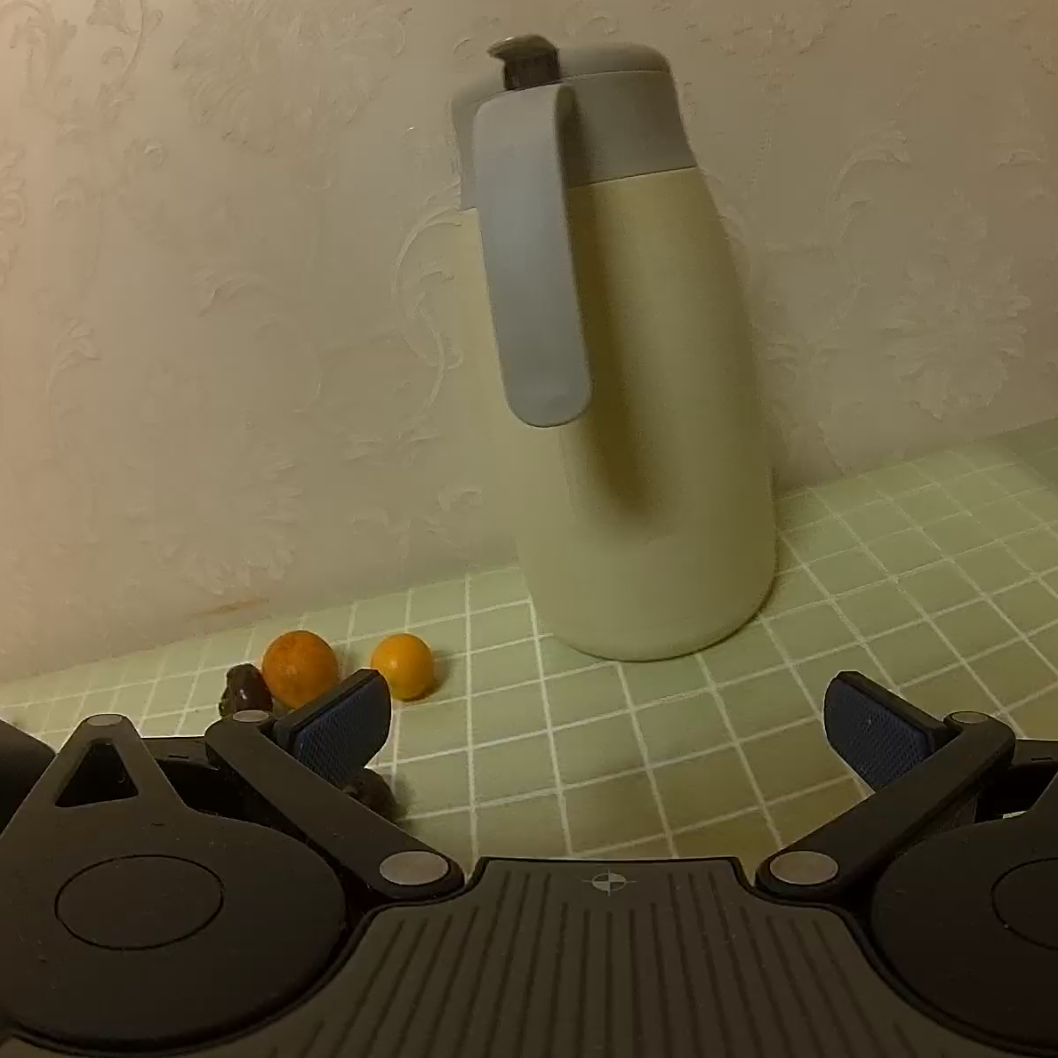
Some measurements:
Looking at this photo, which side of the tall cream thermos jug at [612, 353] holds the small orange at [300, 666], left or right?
left

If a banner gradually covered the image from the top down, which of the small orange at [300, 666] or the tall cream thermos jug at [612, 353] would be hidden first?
the tall cream thermos jug

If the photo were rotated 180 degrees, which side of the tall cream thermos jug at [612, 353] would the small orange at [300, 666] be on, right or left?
right

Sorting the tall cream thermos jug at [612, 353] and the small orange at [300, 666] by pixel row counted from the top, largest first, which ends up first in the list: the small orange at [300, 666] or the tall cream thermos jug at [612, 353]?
the small orange

